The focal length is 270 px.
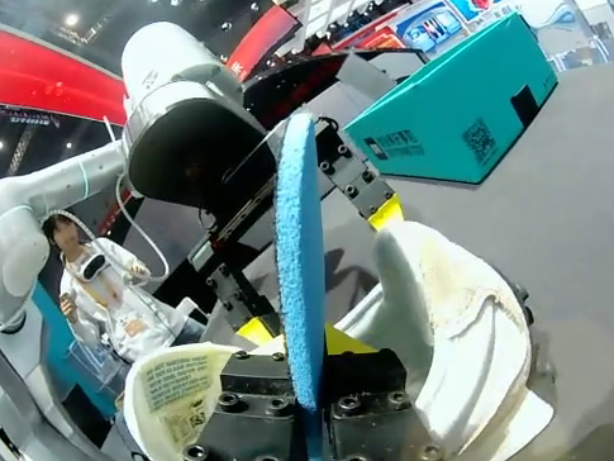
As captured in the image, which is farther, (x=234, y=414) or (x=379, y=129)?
(x=379, y=129)

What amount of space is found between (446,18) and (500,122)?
7408 millimetres

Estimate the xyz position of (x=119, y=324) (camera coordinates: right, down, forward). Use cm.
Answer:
(-88.8, 44.4, 98.8)

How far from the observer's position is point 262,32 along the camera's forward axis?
16.488 feet

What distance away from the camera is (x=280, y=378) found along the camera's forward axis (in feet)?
0.241

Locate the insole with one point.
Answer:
(298, 256)

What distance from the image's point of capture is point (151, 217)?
2.445 meters

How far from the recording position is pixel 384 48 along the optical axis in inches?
89.73

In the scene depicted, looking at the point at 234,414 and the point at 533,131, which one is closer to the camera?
the point at 234,414

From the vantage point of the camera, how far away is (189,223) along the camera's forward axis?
247.8 centimetres

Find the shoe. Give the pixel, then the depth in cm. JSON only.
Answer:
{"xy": [466, 332], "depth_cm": 6.2}

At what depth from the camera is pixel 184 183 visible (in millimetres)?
145

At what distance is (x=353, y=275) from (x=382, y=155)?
273 millimetres

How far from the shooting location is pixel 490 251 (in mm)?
189

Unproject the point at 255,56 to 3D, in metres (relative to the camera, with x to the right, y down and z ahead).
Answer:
(-1.220, -4.006, 5.185)

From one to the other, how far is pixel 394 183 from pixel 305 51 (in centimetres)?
655.8

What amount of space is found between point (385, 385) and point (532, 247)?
172mm

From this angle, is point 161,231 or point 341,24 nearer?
point 161,231

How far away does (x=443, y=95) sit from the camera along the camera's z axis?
0.243m
